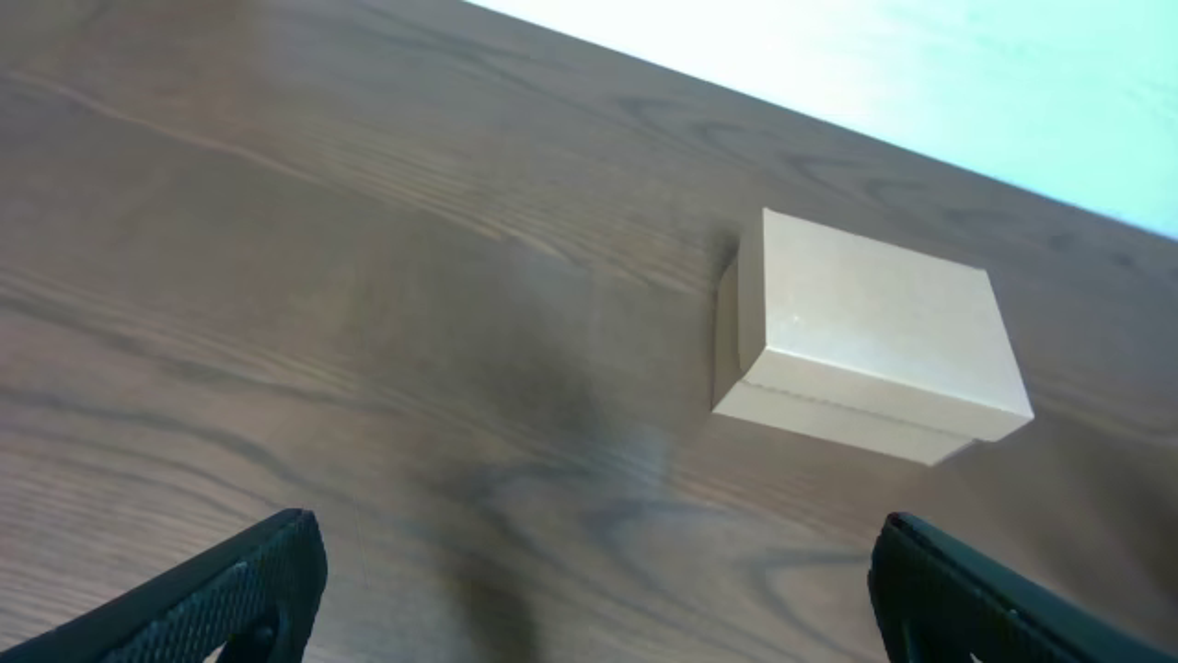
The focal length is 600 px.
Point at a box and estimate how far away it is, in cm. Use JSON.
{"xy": [866, 358], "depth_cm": 40.1}
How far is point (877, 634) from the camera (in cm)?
40.3
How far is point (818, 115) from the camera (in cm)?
74.2
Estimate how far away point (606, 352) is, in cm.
48.3
